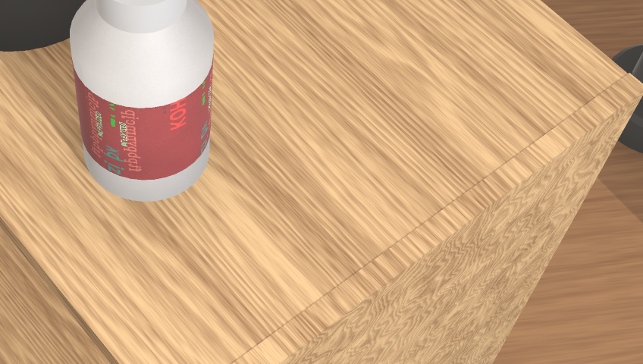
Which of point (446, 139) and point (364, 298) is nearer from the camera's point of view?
point (364, 298)

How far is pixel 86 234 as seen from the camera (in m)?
0.41

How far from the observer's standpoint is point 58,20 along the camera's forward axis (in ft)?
1.48

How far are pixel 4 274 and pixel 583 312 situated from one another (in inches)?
15.47

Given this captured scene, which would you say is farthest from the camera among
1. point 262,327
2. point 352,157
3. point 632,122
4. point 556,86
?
point 632,122

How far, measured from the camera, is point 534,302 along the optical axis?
0.77 metres

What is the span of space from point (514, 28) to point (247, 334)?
0.19 metres

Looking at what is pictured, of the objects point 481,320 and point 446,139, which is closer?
point 446,139

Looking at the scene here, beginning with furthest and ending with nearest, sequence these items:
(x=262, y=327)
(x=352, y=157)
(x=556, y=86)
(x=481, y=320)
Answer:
(x=481, y=320)
(x=556, y=86)
(x=352, y=157)
(x=262, y=327)

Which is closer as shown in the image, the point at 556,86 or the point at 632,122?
the point at 556,86

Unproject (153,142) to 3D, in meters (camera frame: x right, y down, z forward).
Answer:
(-0.059, -0.014, 0.392)

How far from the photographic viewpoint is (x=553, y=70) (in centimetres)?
48.2

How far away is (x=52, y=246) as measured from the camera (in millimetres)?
409

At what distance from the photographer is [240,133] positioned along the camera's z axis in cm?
44.6

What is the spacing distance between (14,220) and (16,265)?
33.7cm

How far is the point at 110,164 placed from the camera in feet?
1.34

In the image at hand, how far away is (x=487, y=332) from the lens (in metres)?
0.63

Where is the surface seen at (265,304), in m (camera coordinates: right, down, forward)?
(-0.021, 0.045, 0.405)

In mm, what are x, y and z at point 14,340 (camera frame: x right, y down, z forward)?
(-194, 101, 707)

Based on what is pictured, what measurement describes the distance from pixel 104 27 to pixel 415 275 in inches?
6.17

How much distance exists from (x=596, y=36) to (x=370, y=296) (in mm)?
571

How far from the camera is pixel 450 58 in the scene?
0.48 m

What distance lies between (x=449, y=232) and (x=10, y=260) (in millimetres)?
401
